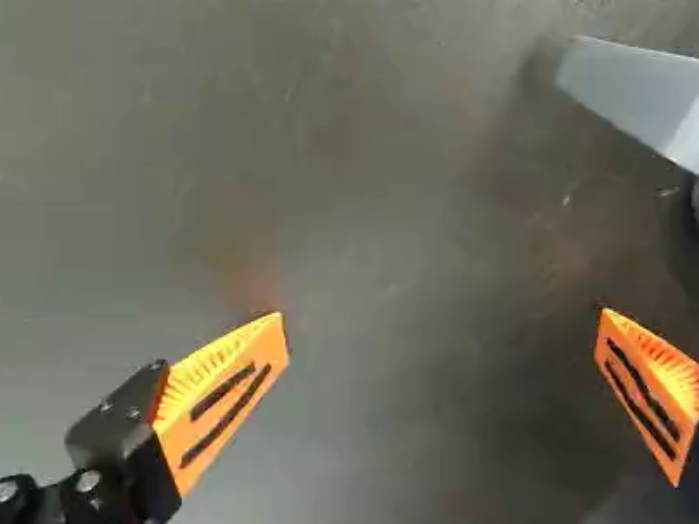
The spot at pixel (248, 331) has a depth from the camera of 17.7 cm.
Relative to the camera, the spot at pixel (691, 381) sits at a depth of 11.6 cm.
A straight line from the spot at pixel (646, 391) to the spot at pixel (677, 369) would be 1.3 cm long.
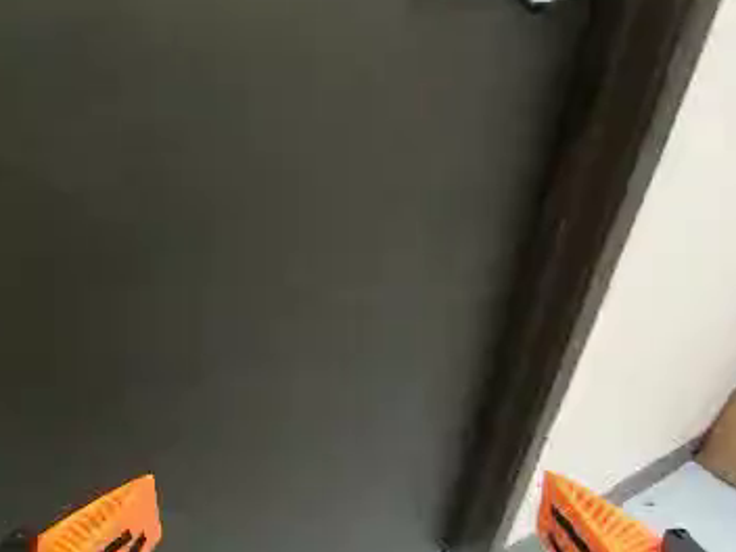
The door at (111, 228) has a depth from the camera of 36.0 cm.
Relative to the camera, the spot at pixel (592, 88) sits at a depth of 53.7 cm.
A straight line from the spot at pixel (592, 88) to the door at (111, 228) would be 45.9 cm long.
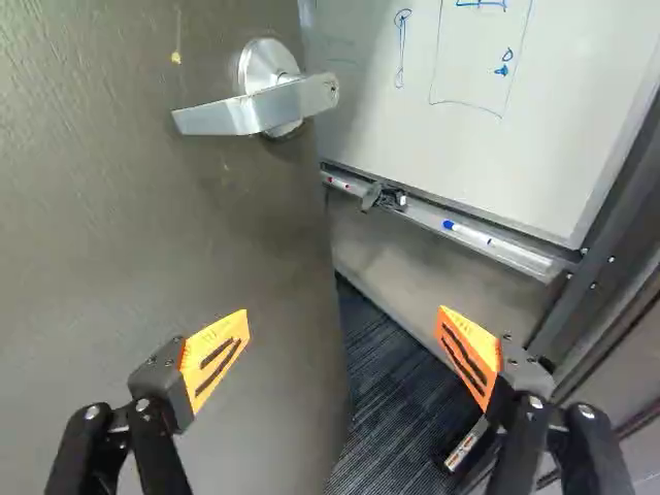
The spot at pixel (390, 378) has a depth from the camera of 99.6 cm.
Relative to the camera, the whiteboard at (413, 129) sits at a depth of 63.2 cm.
A straight line from the spot at pixel (583, 130) to the door at (134, 248) would be 61.7 cm long.
